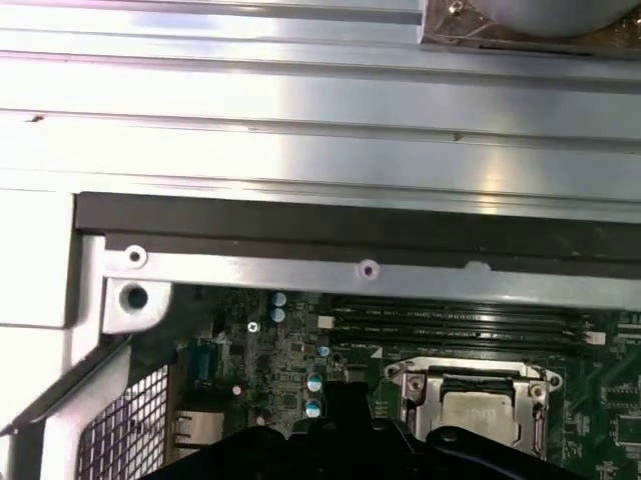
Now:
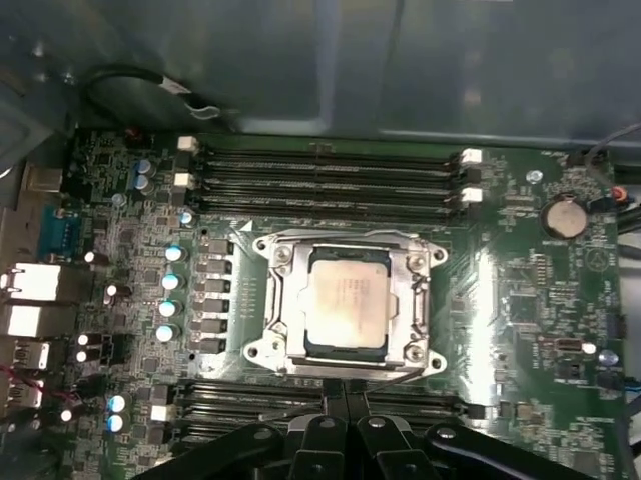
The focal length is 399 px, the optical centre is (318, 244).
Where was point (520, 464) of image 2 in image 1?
on the gripper
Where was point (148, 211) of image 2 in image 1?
[282, 337]
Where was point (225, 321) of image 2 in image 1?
hidden
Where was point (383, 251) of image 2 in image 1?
[506, 382]
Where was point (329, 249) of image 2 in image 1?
[457, 380]
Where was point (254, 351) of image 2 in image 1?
hidden
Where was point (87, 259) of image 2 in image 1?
[235, 392]
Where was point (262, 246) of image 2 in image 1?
[393, 373]
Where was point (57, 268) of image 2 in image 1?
[221, 415]
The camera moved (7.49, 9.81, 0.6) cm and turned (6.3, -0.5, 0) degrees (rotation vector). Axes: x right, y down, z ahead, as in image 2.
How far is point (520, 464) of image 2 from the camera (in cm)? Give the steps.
In image 1: it moves with the camera, so can't triangulate
Depth ≈ 9.3 cm
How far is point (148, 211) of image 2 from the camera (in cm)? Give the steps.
In image 1: (282, 337)
Lens distortion: small
Without the rotation = (282, 337) rotated by (-6.3, 0.5, 0) degrees = (284, 385)
Disparity in y = 385 - 211 = 174 px
Pixels from centre = 385 - 244 = 141 px
Depth = (focal length × move down - pixels from centre × move ahead) / disparity = (399 × 9.81 - 141 × 0.6) / 174 = (3914.19 - 84.6) / 174 = 3829.59 / 174 = 22.0 cm
